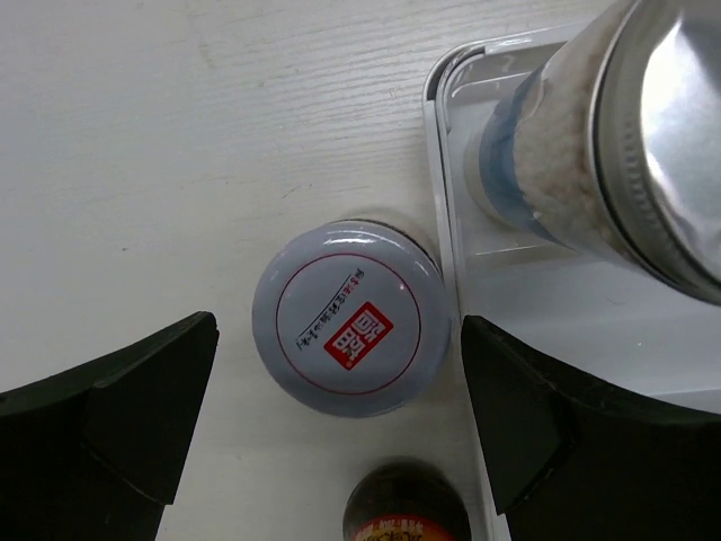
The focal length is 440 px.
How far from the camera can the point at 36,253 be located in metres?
0.251

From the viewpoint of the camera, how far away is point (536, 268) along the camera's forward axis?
0.689 ft

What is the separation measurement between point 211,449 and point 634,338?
0.767 feet

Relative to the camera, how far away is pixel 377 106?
0.693 feet

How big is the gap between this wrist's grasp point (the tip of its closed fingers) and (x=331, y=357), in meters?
0.016

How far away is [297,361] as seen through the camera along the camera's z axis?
0.138 m

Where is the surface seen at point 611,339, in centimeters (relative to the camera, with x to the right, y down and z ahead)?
(12.5, 3.1, 21.1)

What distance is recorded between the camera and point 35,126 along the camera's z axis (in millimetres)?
238

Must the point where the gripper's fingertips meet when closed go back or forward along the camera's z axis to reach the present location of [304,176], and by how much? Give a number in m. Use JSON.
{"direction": "forward", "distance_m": 0.072}

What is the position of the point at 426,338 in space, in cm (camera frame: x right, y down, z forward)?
(2.2, 1.9, 13.1)

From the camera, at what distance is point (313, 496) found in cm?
25.3

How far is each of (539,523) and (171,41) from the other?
0.813 feet

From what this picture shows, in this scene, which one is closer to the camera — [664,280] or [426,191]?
[664,280]

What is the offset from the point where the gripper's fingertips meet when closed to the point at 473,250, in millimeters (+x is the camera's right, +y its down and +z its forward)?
(63, -28, 62)

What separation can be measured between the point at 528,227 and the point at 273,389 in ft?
0.544

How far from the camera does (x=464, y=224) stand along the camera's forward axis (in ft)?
0.687

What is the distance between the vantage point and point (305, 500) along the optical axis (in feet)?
0.834

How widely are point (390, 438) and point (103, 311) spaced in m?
0.177

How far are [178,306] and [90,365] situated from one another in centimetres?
15.1

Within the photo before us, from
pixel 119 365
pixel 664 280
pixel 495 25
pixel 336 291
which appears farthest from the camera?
pixel 495 25

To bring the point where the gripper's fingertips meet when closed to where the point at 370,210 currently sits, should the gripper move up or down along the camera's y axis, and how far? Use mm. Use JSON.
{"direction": "up", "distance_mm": 49}

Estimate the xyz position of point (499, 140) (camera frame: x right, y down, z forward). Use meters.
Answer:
(0.044, -0.040, 0.130)

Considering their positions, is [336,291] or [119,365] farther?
[336,291]

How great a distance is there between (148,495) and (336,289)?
0.232 feet

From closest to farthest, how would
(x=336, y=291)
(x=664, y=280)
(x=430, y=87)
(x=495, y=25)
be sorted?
(x=664, y=280)
(x=336, y=291)
(x=430, y=87)
(x=495, y=25)

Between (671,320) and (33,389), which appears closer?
(33,389)

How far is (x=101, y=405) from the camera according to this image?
0.279 ft
